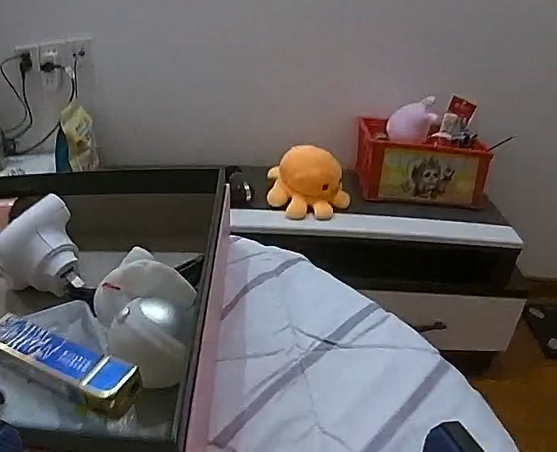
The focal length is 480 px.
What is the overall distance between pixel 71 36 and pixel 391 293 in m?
1.074

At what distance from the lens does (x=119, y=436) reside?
0.136m

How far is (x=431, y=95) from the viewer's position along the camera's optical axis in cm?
127.2

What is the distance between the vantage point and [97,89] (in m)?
1.248

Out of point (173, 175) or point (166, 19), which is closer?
point (173, 175)

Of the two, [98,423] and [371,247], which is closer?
[98,423]

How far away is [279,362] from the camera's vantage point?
0.244 m

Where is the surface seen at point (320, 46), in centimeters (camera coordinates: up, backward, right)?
(47.7, -121.4, 12.1)

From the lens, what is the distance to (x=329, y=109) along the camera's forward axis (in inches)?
50.82

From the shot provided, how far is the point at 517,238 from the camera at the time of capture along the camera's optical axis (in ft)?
3.471

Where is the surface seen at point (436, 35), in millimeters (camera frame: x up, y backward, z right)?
(527, -1195, 437)

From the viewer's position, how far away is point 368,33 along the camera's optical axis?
3.922 ft

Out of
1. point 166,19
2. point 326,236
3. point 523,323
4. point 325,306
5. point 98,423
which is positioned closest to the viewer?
point 98,423

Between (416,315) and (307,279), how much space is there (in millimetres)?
874

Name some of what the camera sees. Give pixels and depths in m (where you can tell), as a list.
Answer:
- black-rimmed pink box (204, 363)
- low cabinet (384, 239): 1.034 m

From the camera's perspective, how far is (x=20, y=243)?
10.39 inches

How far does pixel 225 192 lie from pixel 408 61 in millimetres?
1089

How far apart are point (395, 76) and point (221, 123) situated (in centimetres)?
49.7
